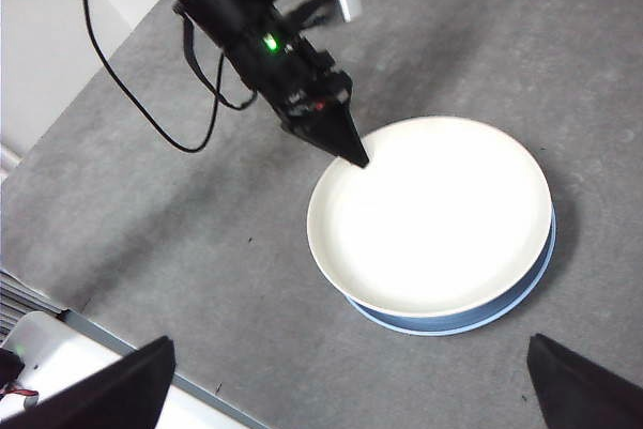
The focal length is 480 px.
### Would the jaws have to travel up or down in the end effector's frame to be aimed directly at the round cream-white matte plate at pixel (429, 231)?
down

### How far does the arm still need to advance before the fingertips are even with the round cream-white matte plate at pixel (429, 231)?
about 299 mm

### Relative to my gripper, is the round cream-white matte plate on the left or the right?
right

